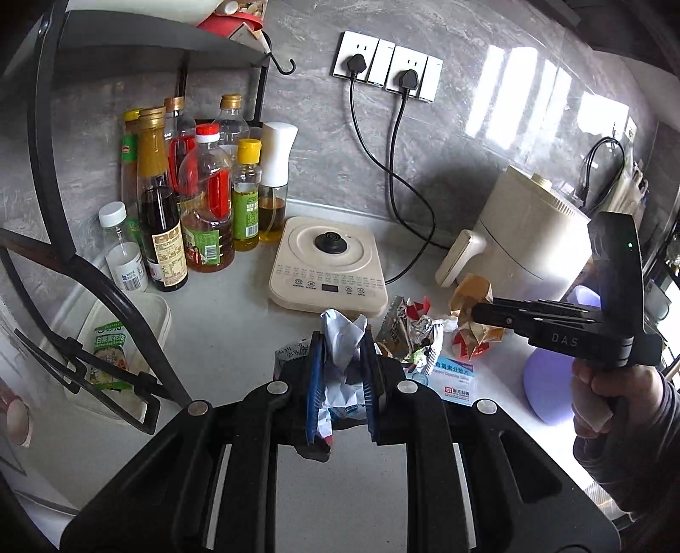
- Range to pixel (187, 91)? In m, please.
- 0.328 m
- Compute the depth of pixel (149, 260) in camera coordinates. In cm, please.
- 28.5 cm
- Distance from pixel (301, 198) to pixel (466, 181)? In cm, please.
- 33.7 cm
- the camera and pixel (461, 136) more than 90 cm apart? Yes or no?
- No
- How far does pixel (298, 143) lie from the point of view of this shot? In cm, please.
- 42.6 cm
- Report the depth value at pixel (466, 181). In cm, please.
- 46.8 cm
